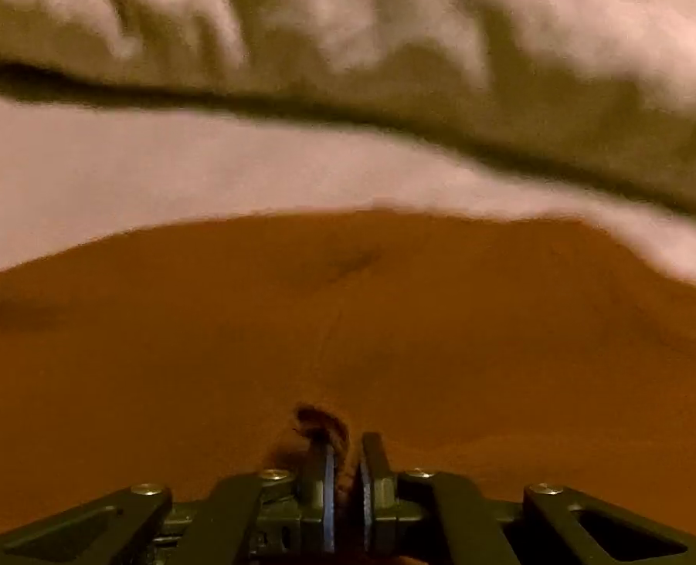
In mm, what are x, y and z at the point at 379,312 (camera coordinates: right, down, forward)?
(12, 12, 221)

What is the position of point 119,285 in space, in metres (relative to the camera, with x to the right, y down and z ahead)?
(-0.085, 0.000, 0.204)

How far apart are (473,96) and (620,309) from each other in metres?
0.165

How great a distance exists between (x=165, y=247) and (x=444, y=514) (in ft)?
0.556

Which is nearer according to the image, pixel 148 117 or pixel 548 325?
pixel 548 325

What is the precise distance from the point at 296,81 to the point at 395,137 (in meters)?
0.072

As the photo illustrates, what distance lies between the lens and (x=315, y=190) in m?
0.303

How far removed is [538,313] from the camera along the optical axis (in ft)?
0.788

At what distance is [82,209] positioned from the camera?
25.7 cm

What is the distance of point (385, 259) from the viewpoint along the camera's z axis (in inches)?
9.54

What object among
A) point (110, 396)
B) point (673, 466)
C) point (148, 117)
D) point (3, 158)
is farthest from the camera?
point (148, 117)

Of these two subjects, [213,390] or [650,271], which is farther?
[650,271]

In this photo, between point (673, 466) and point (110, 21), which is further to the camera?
point (110, 21)

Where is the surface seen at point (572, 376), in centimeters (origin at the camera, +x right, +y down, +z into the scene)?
(9.1, 3.7, 22.1)

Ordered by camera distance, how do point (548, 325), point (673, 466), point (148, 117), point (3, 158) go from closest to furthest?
1. point (673, 466)
2. point (548, 325)
3. point (3, 158)
4. point (148, 117)

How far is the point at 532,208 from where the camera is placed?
1.101ft

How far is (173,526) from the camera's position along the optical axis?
8.5cm

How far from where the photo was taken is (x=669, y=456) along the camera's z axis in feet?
0.658

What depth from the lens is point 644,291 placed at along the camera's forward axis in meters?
0.267

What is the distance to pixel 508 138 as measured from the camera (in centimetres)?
36.1

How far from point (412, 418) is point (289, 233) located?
0.095 m

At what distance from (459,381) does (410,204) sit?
13.0 cm

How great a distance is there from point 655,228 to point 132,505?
1.203 ft
